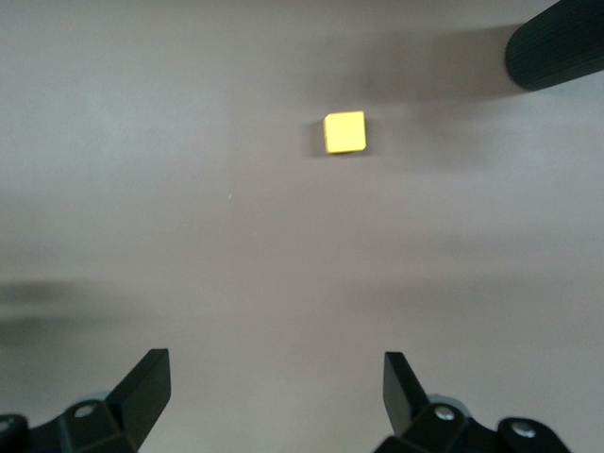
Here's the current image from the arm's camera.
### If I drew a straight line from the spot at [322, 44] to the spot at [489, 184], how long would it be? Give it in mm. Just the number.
324

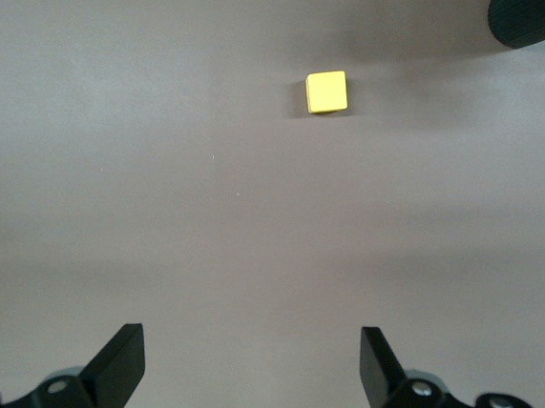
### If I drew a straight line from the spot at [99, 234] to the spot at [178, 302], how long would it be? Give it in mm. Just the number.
166

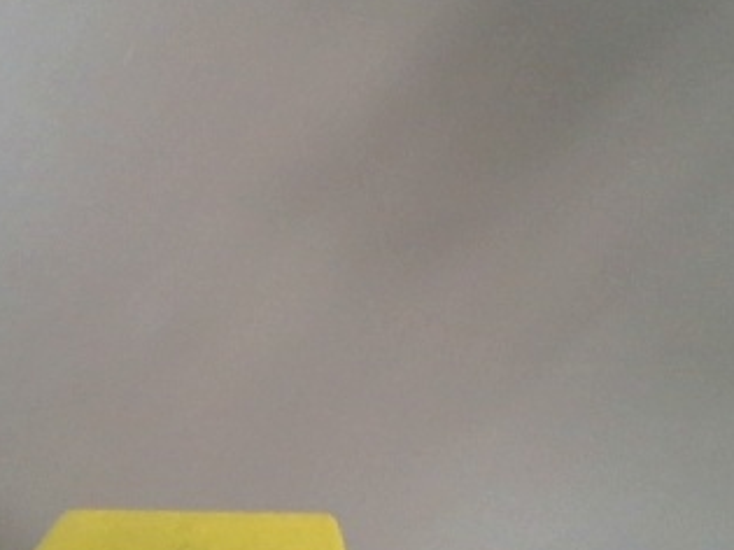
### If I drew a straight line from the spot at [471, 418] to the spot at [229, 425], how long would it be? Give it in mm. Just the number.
149

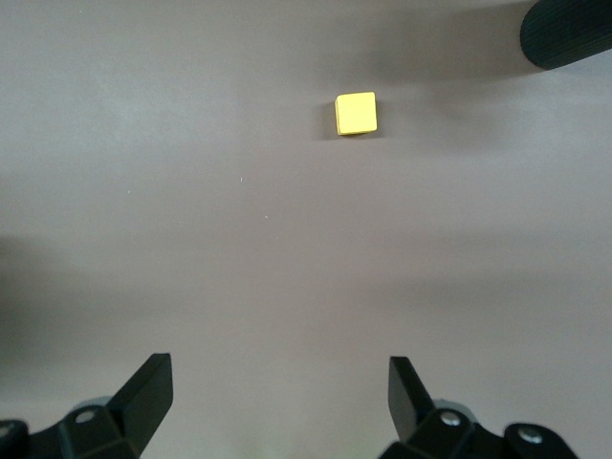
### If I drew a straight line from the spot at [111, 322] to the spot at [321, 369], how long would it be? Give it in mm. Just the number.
357

